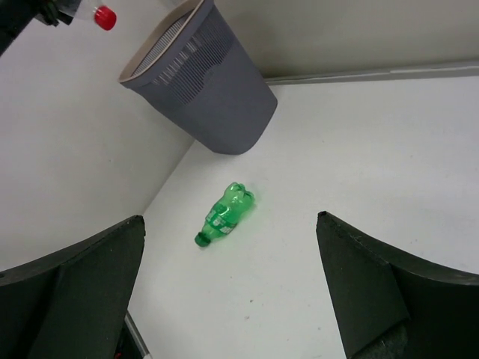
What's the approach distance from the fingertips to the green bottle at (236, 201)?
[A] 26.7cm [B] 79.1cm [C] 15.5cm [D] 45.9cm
A

